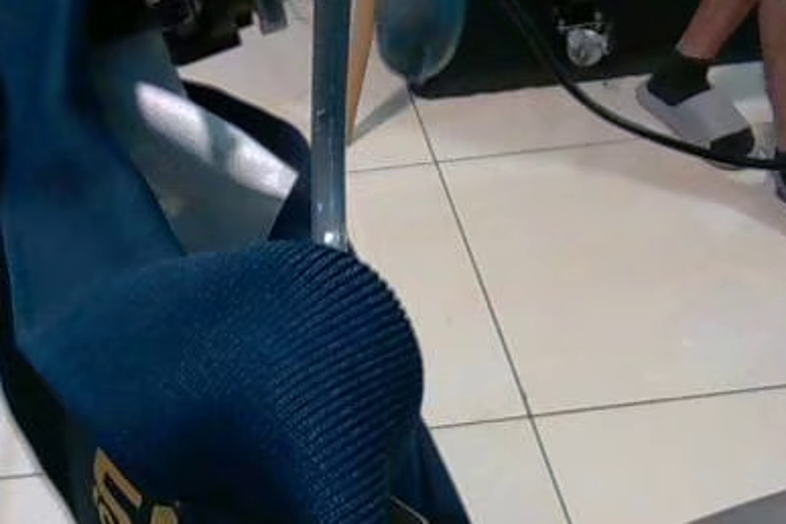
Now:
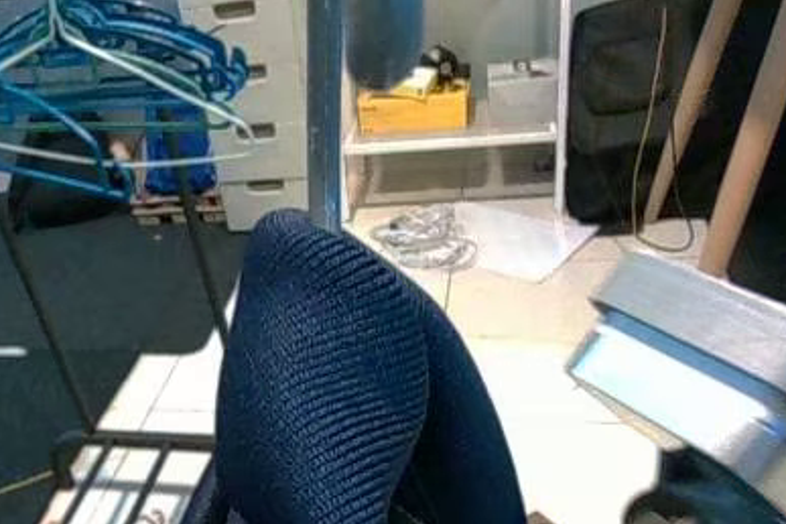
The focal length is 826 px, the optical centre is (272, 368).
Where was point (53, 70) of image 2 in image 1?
out of view
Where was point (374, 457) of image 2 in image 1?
on the gripper
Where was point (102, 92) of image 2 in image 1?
out of view
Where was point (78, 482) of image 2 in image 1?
out of view
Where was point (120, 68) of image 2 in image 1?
out of view
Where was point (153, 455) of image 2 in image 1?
out of view
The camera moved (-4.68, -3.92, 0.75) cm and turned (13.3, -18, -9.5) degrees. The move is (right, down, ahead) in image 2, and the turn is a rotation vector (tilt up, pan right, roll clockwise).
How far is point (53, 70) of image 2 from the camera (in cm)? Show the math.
Match in image 1: out of view, so can't triangulate
Depth ≈ 86.0 cm
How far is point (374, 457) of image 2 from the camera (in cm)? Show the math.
Match in image 1: it moves with the camera, so can't triangulate
Depth ≈ 8.1 cm
